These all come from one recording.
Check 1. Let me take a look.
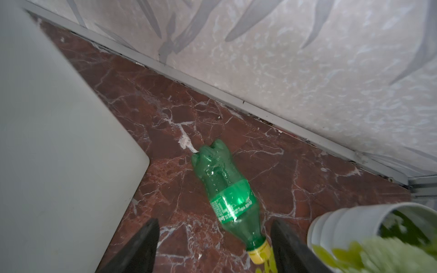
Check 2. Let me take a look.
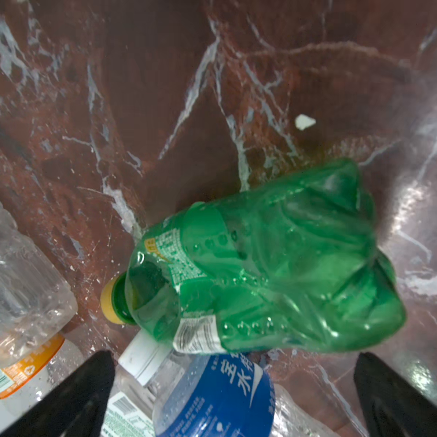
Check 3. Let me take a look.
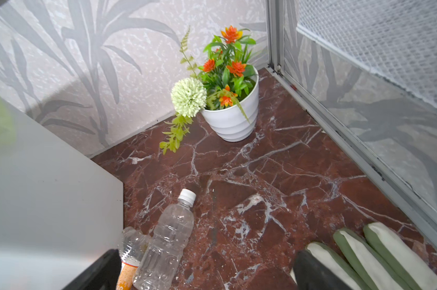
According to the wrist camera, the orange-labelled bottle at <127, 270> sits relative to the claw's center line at 20.6 centimeters down.
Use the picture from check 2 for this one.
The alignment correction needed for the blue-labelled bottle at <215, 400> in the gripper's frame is 0.7 centimeters left and 5.2 centimeters down.
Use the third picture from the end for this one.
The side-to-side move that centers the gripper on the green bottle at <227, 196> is 2.0 centimeters right.
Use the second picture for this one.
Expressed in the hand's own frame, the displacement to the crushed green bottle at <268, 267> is 1.4 centimeters right, 3.5 centimeters up and 0.9 centimeters forward.
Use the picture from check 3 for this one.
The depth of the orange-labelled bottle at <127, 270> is 29.8 centimeters.
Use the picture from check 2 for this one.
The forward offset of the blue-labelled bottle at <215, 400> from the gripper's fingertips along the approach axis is 1.7 centimeters.
